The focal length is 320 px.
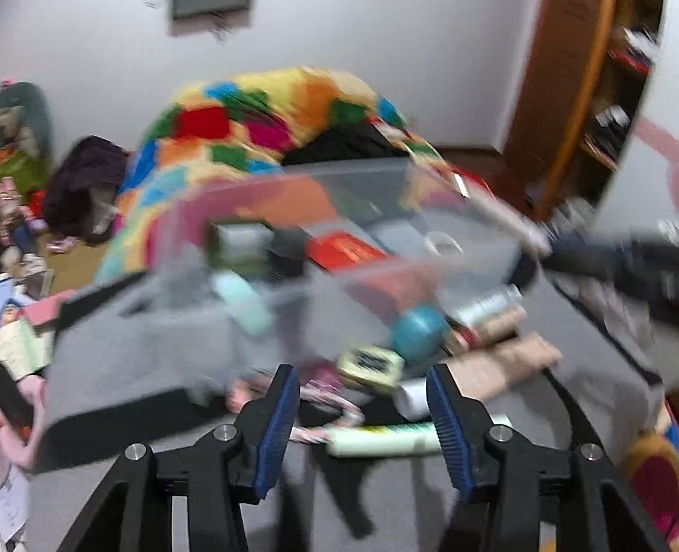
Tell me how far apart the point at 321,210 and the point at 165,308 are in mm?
192

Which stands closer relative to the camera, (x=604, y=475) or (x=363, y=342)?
(x=604, y=475)

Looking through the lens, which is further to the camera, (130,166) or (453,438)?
(130,166)

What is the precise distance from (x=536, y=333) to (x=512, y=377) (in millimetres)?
70

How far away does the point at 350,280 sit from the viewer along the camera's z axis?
0.524 feet

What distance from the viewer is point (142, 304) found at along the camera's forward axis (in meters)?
0.23

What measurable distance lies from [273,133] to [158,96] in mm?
1059

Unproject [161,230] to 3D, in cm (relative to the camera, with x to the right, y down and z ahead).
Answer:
(-12.5, -3.3, 19.5)

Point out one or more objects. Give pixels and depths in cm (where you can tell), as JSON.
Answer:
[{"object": "grey cloth", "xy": [122, 367], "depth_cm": 18.2}, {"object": "pale green tube", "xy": [385, 439], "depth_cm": 14.8}, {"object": "clear box", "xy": [313, 191]}, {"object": "pink-white cord", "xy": [313, 424]}, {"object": "teal ball", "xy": [419, 333], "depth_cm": 18.5}, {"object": "small yellow-green box", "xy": [369, 367], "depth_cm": 18.6}]

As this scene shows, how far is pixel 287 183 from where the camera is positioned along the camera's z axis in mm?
275

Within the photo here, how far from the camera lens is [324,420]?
171mm

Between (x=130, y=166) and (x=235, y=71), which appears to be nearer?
(x=130, y=166)

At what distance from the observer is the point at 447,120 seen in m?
1.99

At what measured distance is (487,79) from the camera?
5.869 feet

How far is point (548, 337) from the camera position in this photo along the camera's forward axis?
0.23m

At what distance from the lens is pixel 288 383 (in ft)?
0.34

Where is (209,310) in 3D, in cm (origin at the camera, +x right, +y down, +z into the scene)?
(-6.0, 1.5, 13.8)
